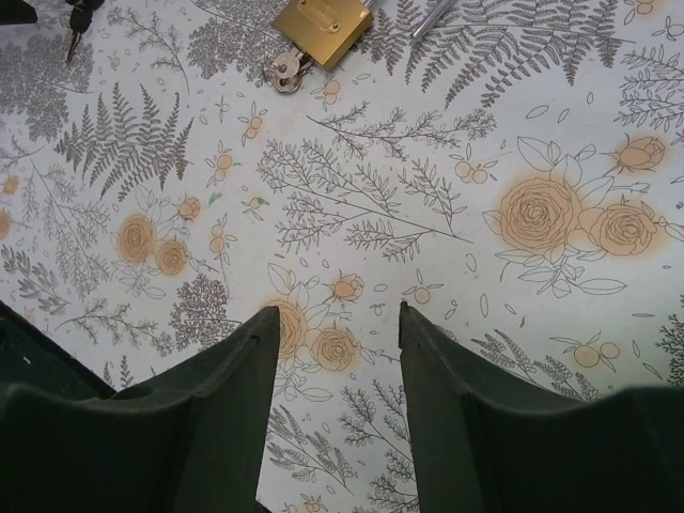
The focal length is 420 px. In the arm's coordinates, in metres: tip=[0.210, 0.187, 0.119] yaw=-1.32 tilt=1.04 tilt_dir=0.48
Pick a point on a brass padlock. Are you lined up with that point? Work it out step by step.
Brass padlock: pixel (324, 27)
Spot straight below the gripper: (408, 315)
Offset right in the image: about -0.045 m
Offset up in the image: about 0.182 m
Image right, in the arm's axes = (cos(yaw), sin(yaw)) = (cos(-1.32), sin(-1.32)) = (0.248, -0.969)
Image up, in the arm's axes = (-sin(yaw), cos(yaw)) = (0.969, 0.248)
Move = offset right * image right + offset up * image up = -0.045 * (0.248, -0.969) + 0.182 * (0.969, 0.248) = (0.165, 0.089) m
Goal = tip + move = (0.210, 0.187) + (0.165, 0.089) = (0.375, 0.276) m
Distance to move = sqrt(0.165^2 + 0.089^2) = 0.187 m
Lined up (within 0.02 m)? 0.187 >= 0.02, so no
